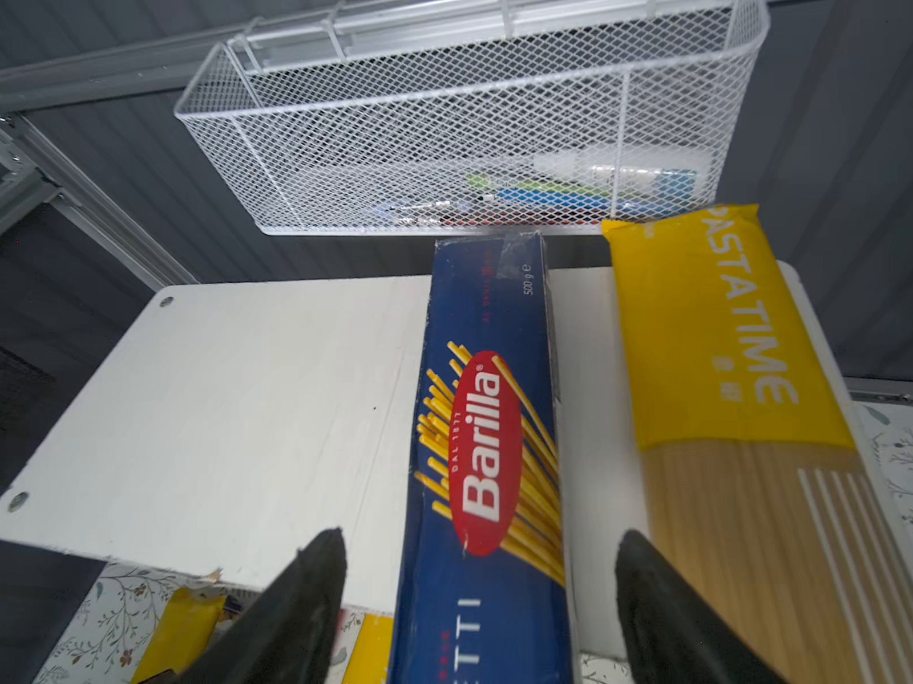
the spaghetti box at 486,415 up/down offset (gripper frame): down: 0.02 meters
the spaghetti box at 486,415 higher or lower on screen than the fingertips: higher
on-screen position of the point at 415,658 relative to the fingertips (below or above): below
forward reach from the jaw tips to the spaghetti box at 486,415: 0.08 meters
